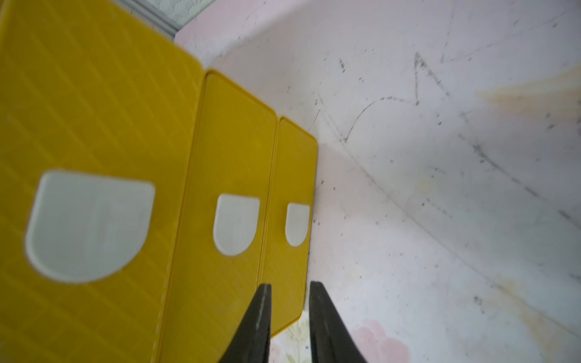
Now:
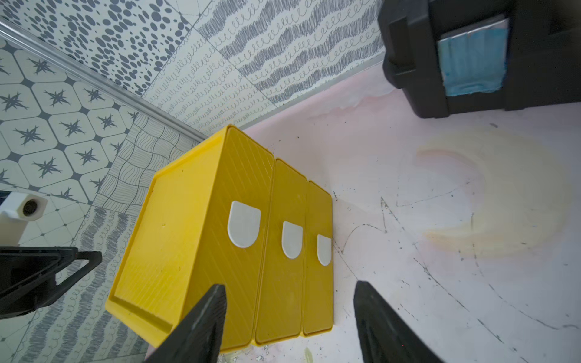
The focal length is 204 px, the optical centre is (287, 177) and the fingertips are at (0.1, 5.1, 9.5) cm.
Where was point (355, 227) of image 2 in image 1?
[369, 103]
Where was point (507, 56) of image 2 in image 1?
out of view
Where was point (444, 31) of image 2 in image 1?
out of view
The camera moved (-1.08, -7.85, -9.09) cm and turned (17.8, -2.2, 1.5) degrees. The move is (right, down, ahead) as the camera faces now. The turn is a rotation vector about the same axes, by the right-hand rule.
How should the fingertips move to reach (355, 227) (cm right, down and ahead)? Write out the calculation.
In image 1: (369, 103)
Lens distortion: small, but non-square pixels can throw off triangulation
Depth: about 31.7 cm
Right of the camera: about 10.6 cm
Down from the camera: about 7.2 cm
Offset = (right, down, depth) - fingertips = (10.6, 7.2, 31.7) - (0.1, 5.1, 9.5) = (10.5, 2.1, 22.2) cm
Is that point where the fingertips would close? no
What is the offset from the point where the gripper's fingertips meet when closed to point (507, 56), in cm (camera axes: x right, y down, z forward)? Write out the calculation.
In image 1: out of view, so can't triangulate
Depth: about 17.4 cm
Right of the camera: about 18.9 cm
Down from the camera: about -9.7 cm
Offset = (right, down, depth) - fingertips = (18.9, -9.7, 17.4) - (0.1, 5.1, 9.5) = (18.8, -14.8, 7.9) cm
Is that point where the fingertips would close? no
